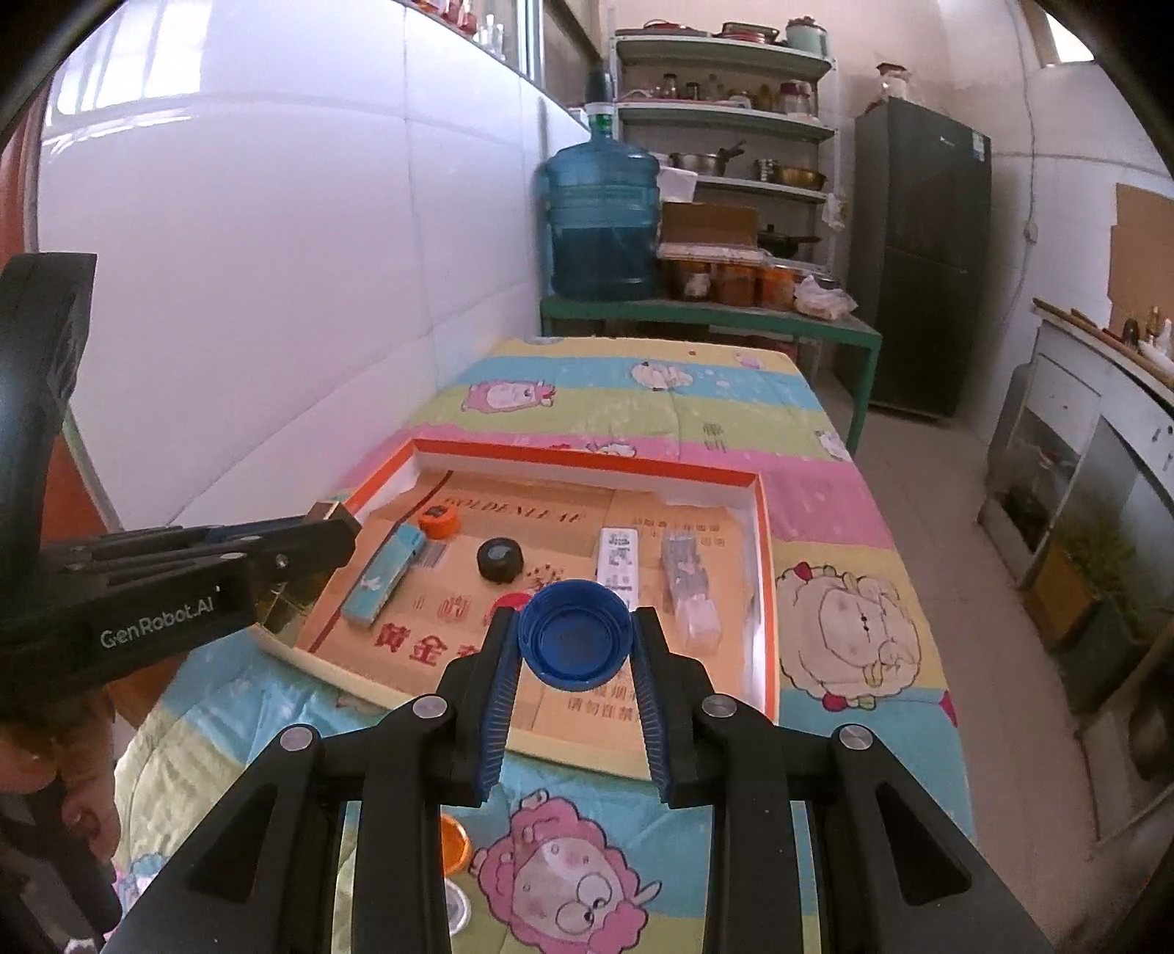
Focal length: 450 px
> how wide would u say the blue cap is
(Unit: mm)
about 29 millimeters
